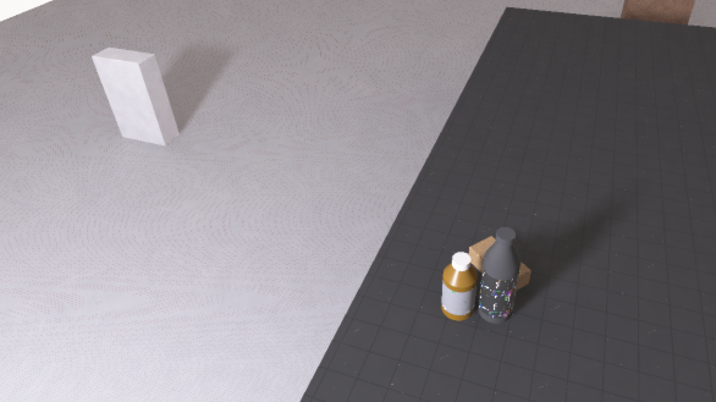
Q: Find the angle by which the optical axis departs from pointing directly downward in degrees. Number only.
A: 50
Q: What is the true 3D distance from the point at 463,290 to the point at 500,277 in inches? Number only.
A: 3
